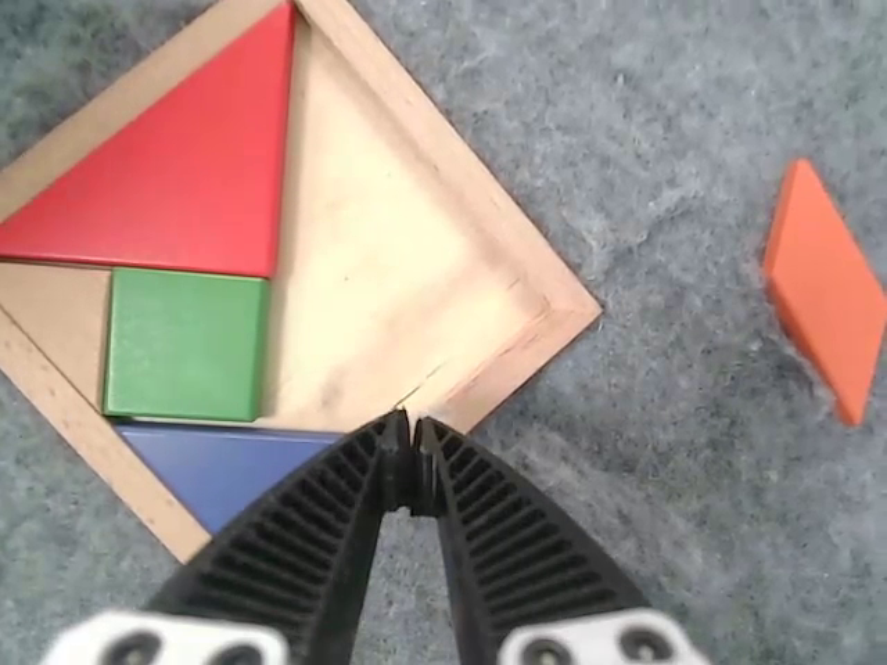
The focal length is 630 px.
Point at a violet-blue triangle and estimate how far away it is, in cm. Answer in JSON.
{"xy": [227, 463], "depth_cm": 15.9}
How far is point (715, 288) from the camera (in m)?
0.178
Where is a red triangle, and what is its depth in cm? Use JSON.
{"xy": [182, 180], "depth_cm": 15.7}
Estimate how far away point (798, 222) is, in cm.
17.5
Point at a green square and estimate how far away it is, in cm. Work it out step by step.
Location: (187, 342)
Endpoints: (107, 340), (263, 352)
Span in pixels = √((263 - 107)² + (352 - 340)²) = 156 px
Physical span ≈ 3.7 cm
Distance from the camera = focal length × physical span / span in pixels = 630 × 3.7 / 156 = 14.9 cm
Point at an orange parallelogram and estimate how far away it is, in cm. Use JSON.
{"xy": [828, 306], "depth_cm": 17.5}
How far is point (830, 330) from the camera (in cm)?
17.5
